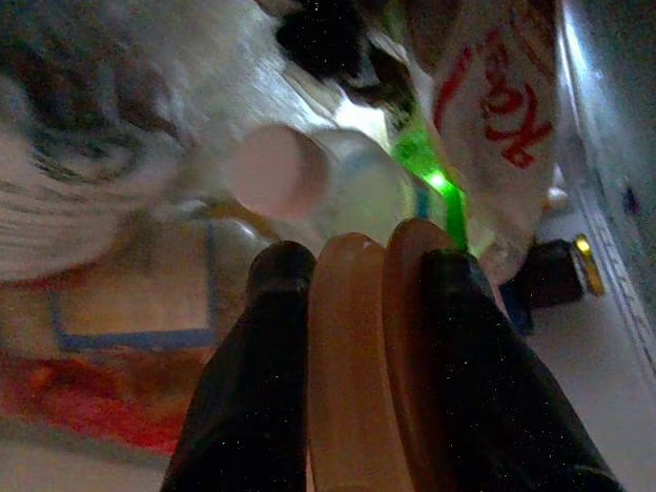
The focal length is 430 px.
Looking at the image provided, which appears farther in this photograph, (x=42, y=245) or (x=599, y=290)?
(x=599, y=290)

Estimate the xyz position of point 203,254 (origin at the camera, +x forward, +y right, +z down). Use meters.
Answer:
(0.227, -0.067, 0.005)

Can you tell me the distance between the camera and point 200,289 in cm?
22.3

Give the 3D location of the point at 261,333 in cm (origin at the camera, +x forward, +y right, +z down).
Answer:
(6.7, -1.1, 1.4)

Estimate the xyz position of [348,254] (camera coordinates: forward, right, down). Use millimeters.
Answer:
(92, 4, 2)

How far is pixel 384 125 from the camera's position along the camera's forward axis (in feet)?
1.12

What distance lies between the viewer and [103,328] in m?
0.21

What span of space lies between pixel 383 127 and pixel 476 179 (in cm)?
11.6

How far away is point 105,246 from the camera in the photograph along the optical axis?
0.17m

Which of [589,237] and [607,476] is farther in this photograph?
[589,237]

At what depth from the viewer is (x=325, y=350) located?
7.6 cm

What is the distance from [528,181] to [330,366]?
9.26 inches

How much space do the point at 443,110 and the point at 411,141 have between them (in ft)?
0.37

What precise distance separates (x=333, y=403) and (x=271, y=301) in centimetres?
2.0

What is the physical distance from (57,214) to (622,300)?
0.52m

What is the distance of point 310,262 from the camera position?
9.1 cm

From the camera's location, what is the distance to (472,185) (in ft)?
0.83

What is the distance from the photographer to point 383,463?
6.5 cm

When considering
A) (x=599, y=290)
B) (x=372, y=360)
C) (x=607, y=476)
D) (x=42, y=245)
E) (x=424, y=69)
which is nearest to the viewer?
(x=607, y=476)

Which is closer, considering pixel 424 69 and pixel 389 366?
pixel 389 366

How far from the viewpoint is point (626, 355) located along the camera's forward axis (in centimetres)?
43.2

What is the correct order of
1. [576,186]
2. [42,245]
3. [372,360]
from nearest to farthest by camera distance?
1. [372,360]
2. [42,245]
3. [576,186]
